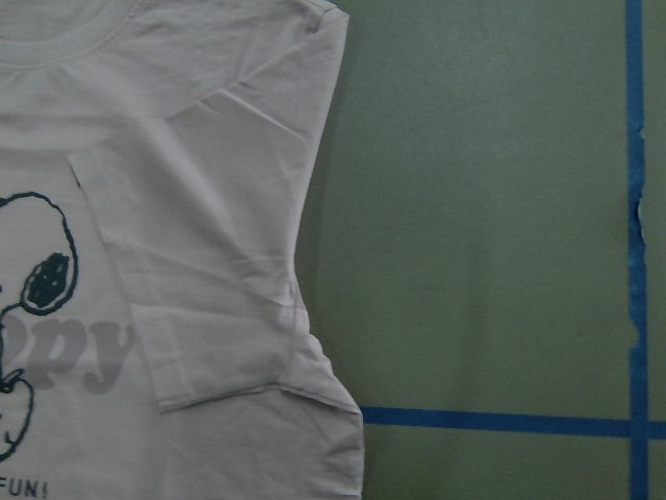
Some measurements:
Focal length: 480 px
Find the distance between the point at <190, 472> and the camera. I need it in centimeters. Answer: Maybe 28.4 cm.
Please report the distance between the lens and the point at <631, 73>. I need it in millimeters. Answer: Estimated at 296 mm.
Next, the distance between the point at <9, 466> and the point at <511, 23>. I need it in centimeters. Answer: Around 41.6 cm, point to point.
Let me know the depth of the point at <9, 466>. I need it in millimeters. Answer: It's 293 mm away.
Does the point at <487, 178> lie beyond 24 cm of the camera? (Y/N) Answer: Y
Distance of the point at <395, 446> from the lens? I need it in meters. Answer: The depth is 0.281 m.
